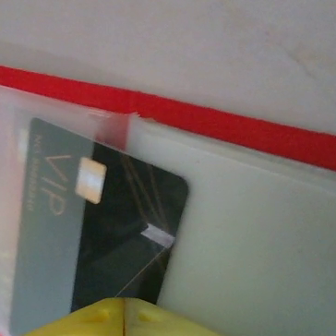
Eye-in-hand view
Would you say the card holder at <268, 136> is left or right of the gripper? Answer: right
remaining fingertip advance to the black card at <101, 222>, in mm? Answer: ~22 millimetres
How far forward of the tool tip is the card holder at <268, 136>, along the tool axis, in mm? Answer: ~5 millimetres
